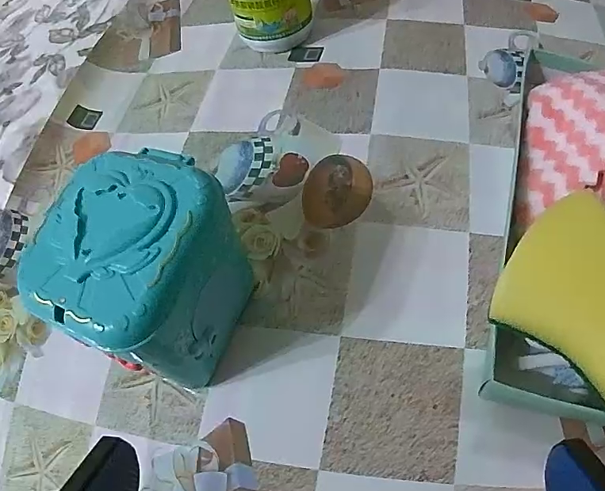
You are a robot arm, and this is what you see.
distance camera pixel (475, 211)
[1] 0.267 meters [2] 0.375 meters [3] 0.135 meters [4] 0.190 meters

1

For this image, is pixel (419, 179) less than 0.48 meters away from the camera?
[1] Yes [2] No

1

Depth comparison between pixel (531, 334) and pixel (286, 276): which is farther?
[1] pixel (286, 276) [2] pixel (531, 334)

1

From where this photo was taken, how far away is pixel (143, 32)?
[1] 0.404 meters [2] 0.275 meters

1

In this image, is pixel (195, 340) over 0.1 meters away from the camera?
[1] Yes [2] No

1

At what distance from the camera does pixel (316, 422) appear?
[1] 0.473 meters [2] 0.102 meters [3] 0.220 meters

3

